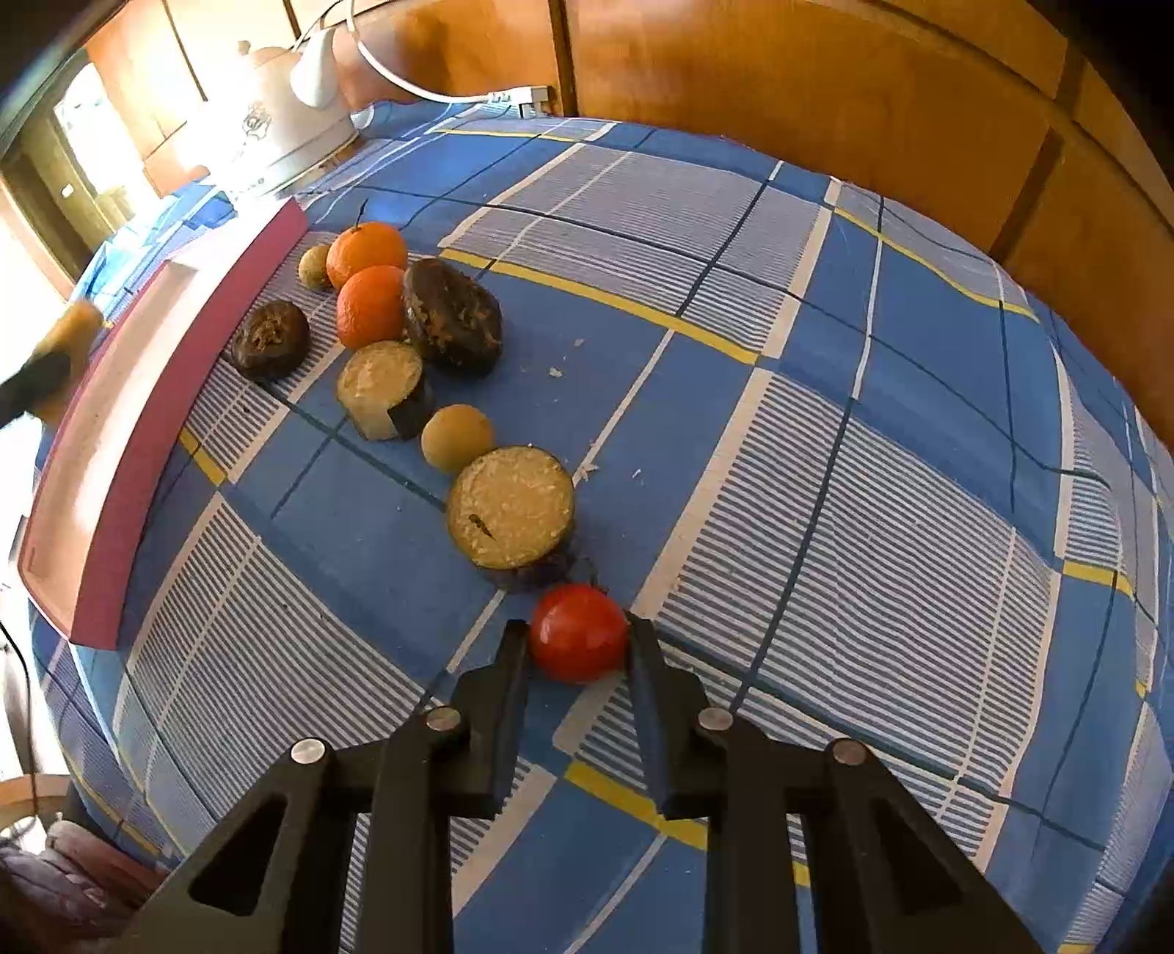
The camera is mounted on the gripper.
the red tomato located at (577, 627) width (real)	2.4 centimetres
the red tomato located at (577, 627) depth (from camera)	10.7 centimetres
